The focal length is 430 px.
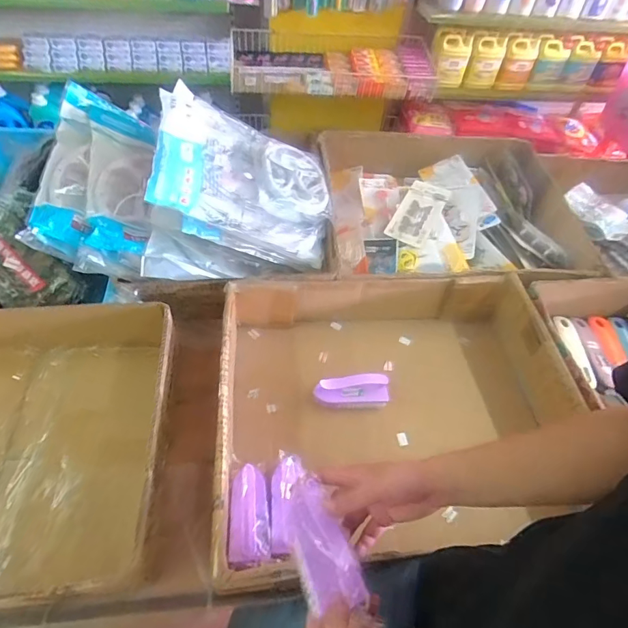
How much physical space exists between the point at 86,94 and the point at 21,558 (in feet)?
2.97

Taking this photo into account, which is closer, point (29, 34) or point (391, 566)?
point (391, 566)

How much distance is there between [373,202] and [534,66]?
4.844ft

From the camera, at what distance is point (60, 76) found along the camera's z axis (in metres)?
1.86

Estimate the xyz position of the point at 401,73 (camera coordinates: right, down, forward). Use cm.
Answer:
(37.4, -102.5, 184.5)

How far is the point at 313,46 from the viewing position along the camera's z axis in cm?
198.8

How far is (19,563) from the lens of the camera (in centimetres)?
61.2

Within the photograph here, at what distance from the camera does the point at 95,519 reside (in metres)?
0.68

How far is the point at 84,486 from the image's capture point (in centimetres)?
68.2

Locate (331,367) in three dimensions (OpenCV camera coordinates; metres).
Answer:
(0.036, 0.110, 0.887)

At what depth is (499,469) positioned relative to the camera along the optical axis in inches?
18.75

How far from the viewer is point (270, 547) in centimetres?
62.6

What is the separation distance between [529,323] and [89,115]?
101.6 centimetres

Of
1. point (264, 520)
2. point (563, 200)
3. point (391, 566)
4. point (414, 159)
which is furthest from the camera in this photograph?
point (414, 159)

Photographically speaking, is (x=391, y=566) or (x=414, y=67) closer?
(x=391, y=566)

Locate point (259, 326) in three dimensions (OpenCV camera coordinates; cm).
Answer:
(-11.4, 2.6, 90.2)

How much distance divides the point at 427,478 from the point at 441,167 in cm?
90.0

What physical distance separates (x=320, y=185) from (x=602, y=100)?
6.739 feet

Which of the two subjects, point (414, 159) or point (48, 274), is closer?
point (48, 274)

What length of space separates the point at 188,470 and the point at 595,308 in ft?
2.91

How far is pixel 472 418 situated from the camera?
2.868 ft

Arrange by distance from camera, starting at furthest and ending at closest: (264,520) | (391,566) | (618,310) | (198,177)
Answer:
1. (618,310)
2. (198,177)
3. (264,520)
4. (391,566)

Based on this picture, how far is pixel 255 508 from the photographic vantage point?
25.45 inches
